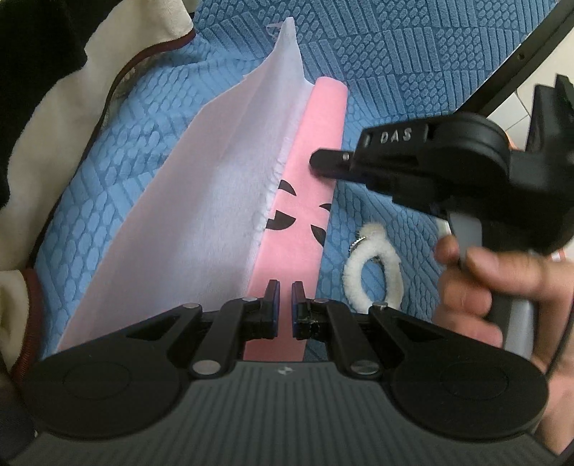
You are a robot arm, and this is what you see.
Can you tell me which is farther away, the long pink strip at (308,151) or the blue cushion at (412,72)? The blue cushion
Find the depth of point (202,99). (Unit: inches) 8.4 inches
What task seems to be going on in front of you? A hand-held black gripper is being brought up to a flat pink item, seemingly to grasp it.
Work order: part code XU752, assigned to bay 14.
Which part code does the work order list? The work order lists part code XU752.
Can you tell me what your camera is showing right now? A hand holds a black gripping device near a flat pale item with a pink strip and dark markings, lying on blue quilted fabric with a small white curved object beside it.
Is point (80,202) less than 2 inches from the camera? True or false? False
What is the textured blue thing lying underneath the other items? A quilted blue fabric surface
